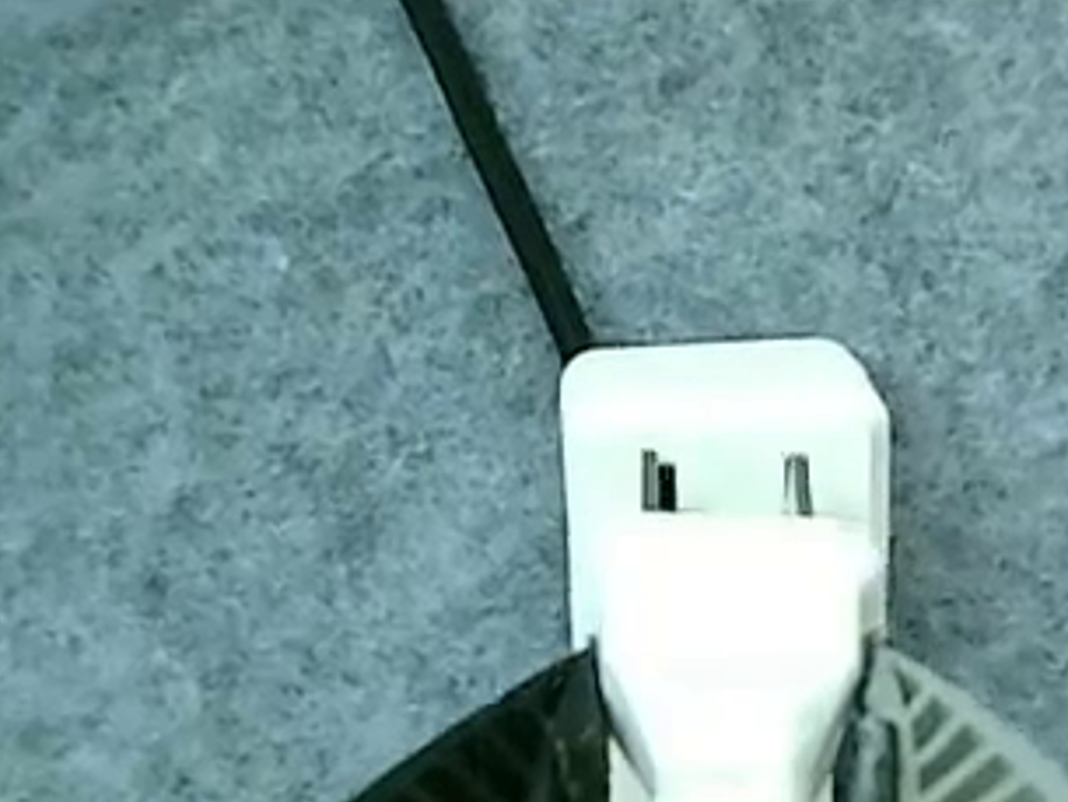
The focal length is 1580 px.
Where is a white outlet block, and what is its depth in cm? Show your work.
Pixel: (719, 411)
Edge pixels: (568, 496), (886, 485)
Size in the image = sqrt((886 - 568)^2 + (496 - 485)^2) = 318 px
True size ≈ 3.0 cm
Depth = focal length * true size / size in the image = 1580 * 3.0 / 318 = 14.9 cm
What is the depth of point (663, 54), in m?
0.157
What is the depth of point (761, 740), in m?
0.121
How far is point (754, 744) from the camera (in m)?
0.121
